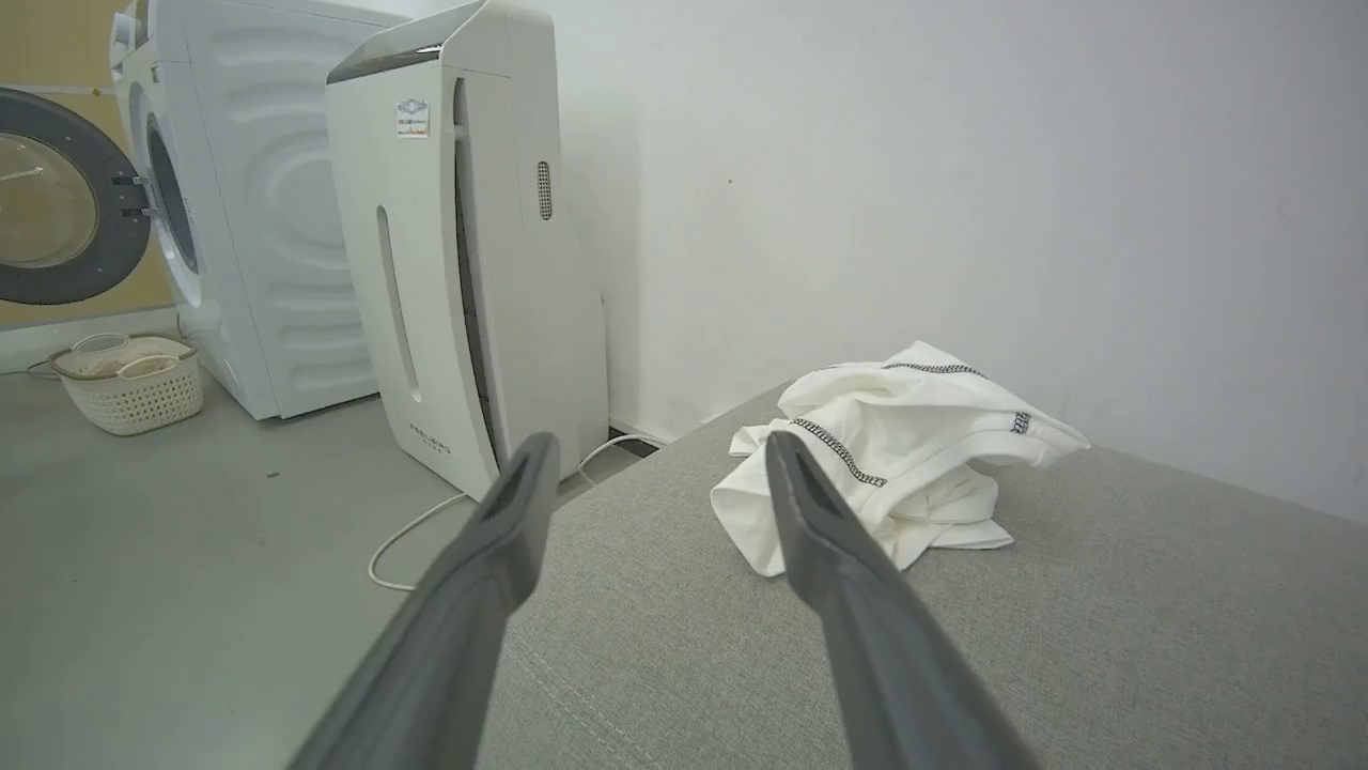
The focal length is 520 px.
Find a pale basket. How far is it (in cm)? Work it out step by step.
Pixel: (134, 391)
Opposite edges: (113, 333), (146, 432)
Size in pixels = √((146 - 113)² + (432 - 333)²) = 104 px
True size ≈ 25.1 cm
Depth = focal length · true size / size in pixels = 520 · 25.1 / 104 = 125.5 cm
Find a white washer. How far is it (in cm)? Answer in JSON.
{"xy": [245, 213], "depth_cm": 113.8}
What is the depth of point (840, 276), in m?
0.800
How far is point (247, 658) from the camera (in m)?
0.713
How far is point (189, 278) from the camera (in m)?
1.346
